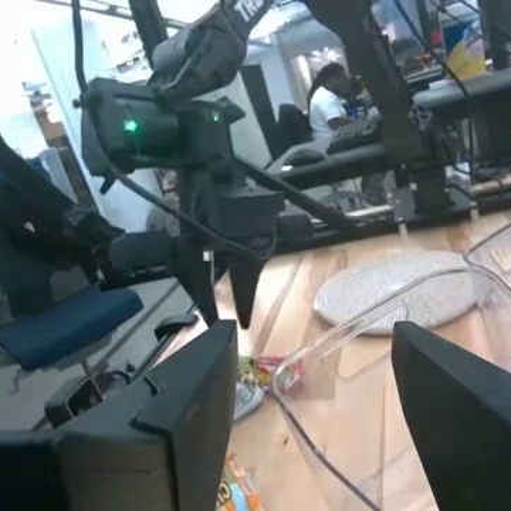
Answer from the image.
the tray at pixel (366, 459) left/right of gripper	Right.
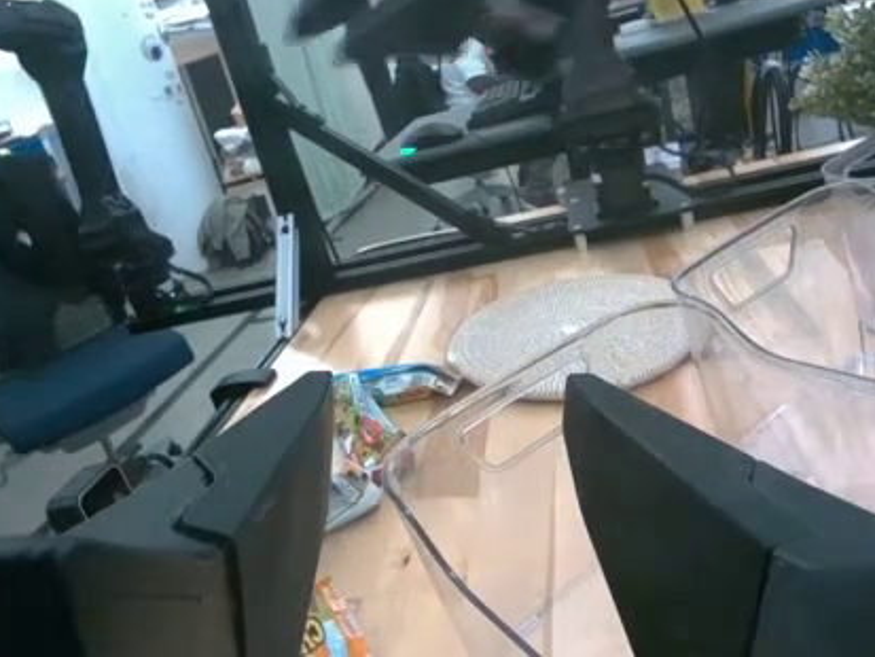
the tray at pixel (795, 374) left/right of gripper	Right.
